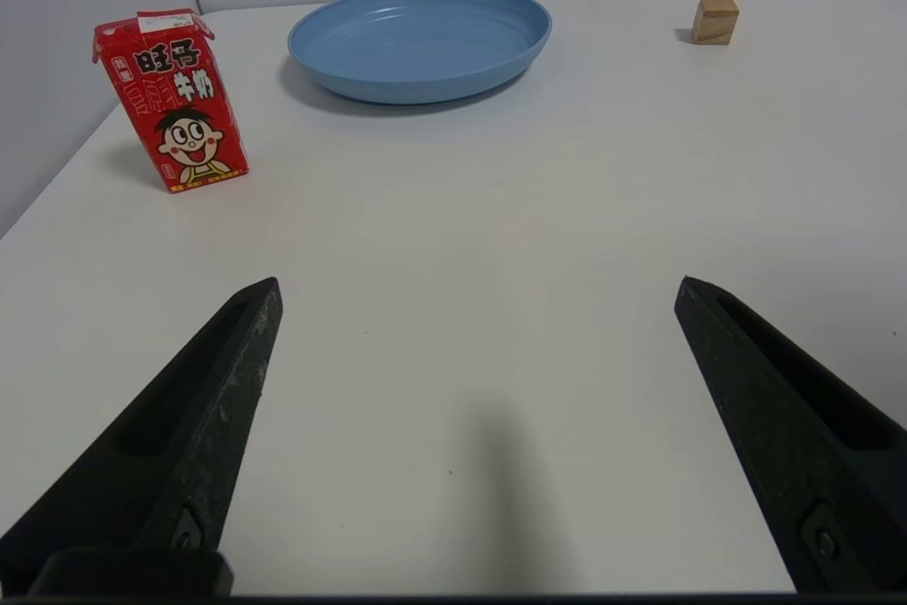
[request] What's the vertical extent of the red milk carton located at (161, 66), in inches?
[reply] Around 3.5 inches
